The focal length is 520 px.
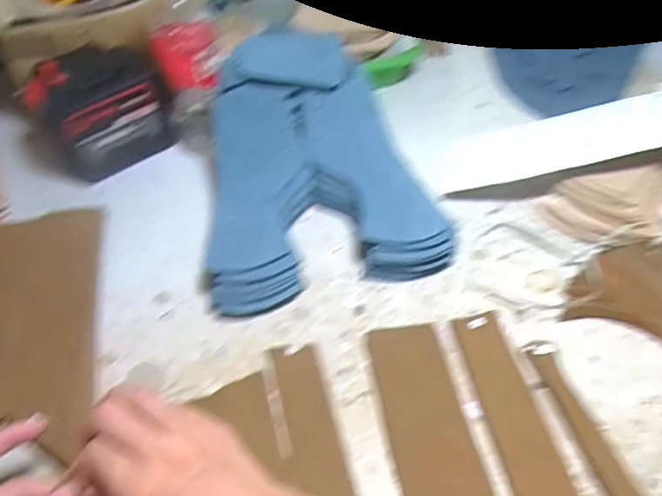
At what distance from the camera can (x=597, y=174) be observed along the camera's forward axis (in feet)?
1.479

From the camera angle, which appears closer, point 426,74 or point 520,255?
point 520,255

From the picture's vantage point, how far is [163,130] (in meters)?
0.554

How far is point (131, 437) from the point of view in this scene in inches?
11.06

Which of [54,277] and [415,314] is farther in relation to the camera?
[54,277]

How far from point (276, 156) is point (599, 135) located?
0.942 feet

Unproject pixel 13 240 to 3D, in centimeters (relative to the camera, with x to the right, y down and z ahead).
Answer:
(-28.6, -0.7, 46.6)

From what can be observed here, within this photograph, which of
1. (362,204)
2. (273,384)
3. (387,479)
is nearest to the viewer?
(387,479)

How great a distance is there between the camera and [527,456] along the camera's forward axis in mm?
344

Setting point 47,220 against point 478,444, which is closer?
point 478,444

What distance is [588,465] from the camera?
1.122 feet

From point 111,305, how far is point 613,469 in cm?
39.0

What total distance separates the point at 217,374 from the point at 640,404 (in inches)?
11.86

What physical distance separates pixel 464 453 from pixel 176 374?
0.219 m

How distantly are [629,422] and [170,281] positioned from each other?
36.6cm

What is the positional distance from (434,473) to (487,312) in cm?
12.6

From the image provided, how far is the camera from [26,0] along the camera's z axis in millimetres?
558

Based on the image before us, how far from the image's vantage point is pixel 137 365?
40.2 centimetres

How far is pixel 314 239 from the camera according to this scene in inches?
18.86

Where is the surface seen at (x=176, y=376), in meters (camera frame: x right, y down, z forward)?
(-0.118, 0.098, 0.397)

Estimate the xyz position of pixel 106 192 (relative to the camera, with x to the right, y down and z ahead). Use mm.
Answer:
(-228, -57, 527)

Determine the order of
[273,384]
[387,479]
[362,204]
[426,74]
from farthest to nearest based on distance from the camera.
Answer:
[426,74], [362,204], [273,384], [387,479]

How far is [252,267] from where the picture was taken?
0.417 m
